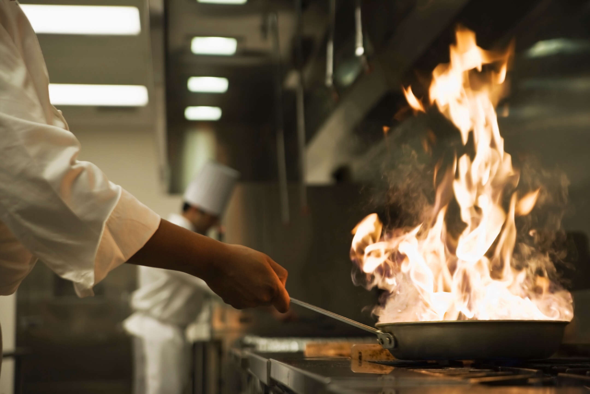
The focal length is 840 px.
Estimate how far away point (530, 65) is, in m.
1.933
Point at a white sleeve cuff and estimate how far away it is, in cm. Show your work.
Position in the image: (119, 239)
Edge pixels: (81, 296), (143, 205)
Span in pixels = sqrt((143 - 81)^2 + (296 - 205)^2) = 110 px
Actual span: about 16.2 cm
Distance = focal length * actual span / span in pixels = 840 * 16.2 / 110 = 123.7 cm
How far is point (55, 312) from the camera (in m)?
4.656
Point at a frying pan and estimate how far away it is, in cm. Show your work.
Position in the image: (463, 338)
Edge pixels: (291, 300), (560, 343)
Span in pixels = sqrt((560 - 291)^2 + (343 - 300)^2) = 272 px
Actual span: about 40.2 cm
Distance = focal length * actual span / span in pixels = 840 * 40.2 / 272 = 124.1 cm
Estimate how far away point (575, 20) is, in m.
1.811
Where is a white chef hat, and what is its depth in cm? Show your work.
Position in the image: (212, 188)
Edge pixels: (196, 206), (229, 167)
Span in pixels = sqrt((229 - 196)^2 + (206 - 167)^2) = 51 px
Actual span: about 19.8 cm
Distance = focal length * actual span / span in pixels = 840 * 19.8 / 51 = 326.1 cm
